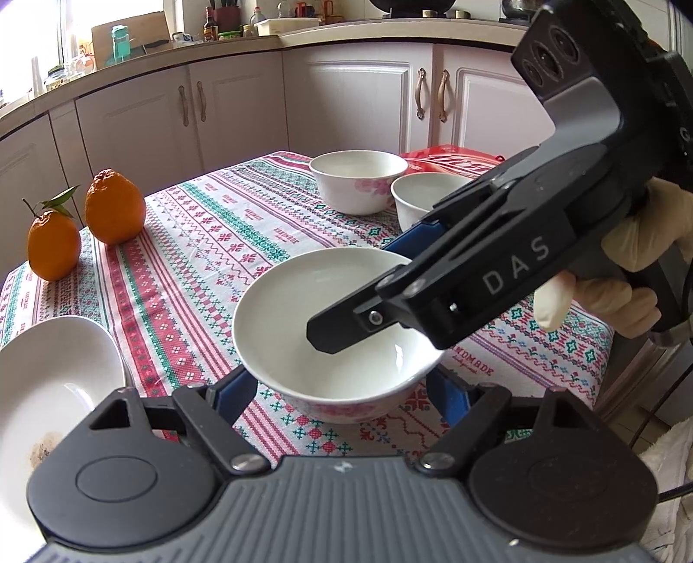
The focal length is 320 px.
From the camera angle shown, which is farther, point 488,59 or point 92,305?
point 488,59

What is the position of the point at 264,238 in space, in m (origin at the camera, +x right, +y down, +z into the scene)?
(-0.080, -0.054, 0.323)

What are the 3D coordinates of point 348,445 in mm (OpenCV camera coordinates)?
(3, 82, 159)

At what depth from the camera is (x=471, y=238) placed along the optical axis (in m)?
0.088

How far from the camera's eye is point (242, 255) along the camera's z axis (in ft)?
0.977

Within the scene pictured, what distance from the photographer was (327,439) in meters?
0.161

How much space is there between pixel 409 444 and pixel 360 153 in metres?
0.343

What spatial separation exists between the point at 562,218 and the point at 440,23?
766mm

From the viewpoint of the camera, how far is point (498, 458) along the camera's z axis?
0.056 meters

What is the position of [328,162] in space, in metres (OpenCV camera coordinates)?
(-0.018, -0.157, 0.373)

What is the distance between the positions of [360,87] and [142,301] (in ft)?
2.898

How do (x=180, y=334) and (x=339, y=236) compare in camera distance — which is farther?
(x=339, y=236)

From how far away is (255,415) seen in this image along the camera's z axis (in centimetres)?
17.2

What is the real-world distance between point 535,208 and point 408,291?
43mm

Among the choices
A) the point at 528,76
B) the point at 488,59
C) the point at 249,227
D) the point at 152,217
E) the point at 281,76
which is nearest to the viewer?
the point at 528,76

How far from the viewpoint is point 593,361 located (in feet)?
0.602

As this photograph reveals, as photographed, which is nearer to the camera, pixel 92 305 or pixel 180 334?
pixel 180 334

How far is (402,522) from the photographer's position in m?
0.042

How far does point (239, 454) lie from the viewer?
6.1 centimetres

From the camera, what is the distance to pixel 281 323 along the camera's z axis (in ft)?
0.575

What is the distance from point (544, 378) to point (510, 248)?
156 mm

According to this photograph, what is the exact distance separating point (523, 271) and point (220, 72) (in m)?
1.147

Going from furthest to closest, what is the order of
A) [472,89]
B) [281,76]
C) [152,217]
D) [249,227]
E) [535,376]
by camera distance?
[281,76], [472,89], [152,217], [249,227], [535,376]
